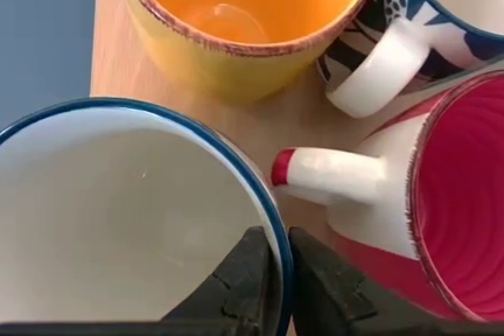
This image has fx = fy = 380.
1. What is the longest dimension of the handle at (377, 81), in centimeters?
Around 4 centimeters, longest side.
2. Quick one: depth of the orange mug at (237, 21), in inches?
Depth: 8 inches.
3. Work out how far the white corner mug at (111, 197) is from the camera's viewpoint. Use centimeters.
The depth is 13 centimeters.
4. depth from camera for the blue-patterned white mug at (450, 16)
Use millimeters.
121 millimeters or so.
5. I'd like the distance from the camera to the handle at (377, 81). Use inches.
I'd say 5 inches.
